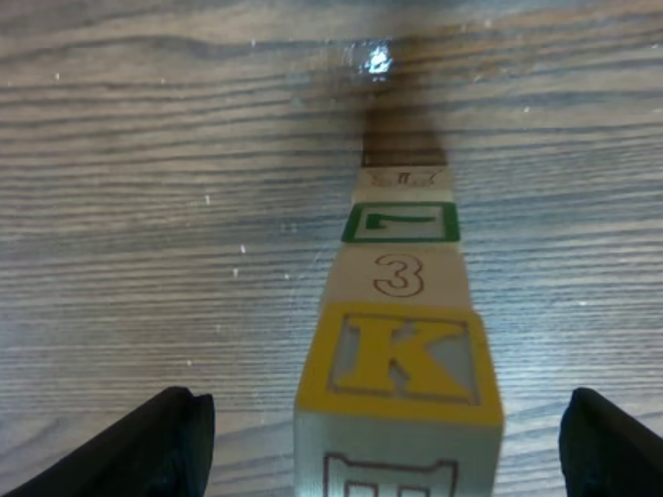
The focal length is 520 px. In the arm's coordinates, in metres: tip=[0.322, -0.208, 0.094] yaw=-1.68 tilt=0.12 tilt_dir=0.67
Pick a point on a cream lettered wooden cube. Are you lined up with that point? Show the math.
Cream lettered wooden cube: pixel (400, 416)
Spot straight below the gripper: (362, 417)
Offset right in the picture ≈ 0.007 m
Offset up in the picture ≈ 0.014 m
Picture right, in the arm's axes = (cos(yaw), sin(yaw)) = (cos(-1.68), sin(-1.68)) = (-0.109, -0.994)
Picture up, in the arm's axes = (-sin(yaw), cos(yaw)) = (0.994, -0.109)
Move = offset right × picture right + offset up × picture up = 0.007 × (-0.109, -0.994) + 0.014 × (0.994, -0.109) = (0.013, -0.008) m
Goal = tip + move = (0.322, -0.208) + (0.013, -0.008) = (0.335, -0.216) m
Length of the move = √(0.013² + (-0.008)²) = 0.015 m
Lined up (within 0.02 m)? 0.015 < 0.02, so yes
